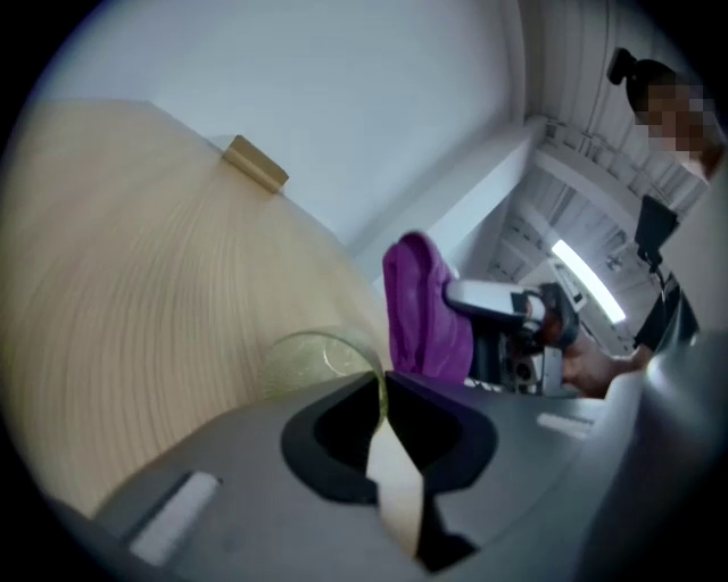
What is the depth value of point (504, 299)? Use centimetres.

12.1 centimetres.

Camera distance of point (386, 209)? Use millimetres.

Close to 1018 millimetres.

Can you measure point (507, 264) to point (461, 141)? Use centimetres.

It comes to 317.3 centimetres.

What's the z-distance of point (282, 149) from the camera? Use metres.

Point (282, 149) sits about 0.510 metres away.

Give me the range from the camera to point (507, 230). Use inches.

Roughly 100.7 inches from the viewpoint.

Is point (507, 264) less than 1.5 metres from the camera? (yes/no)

No

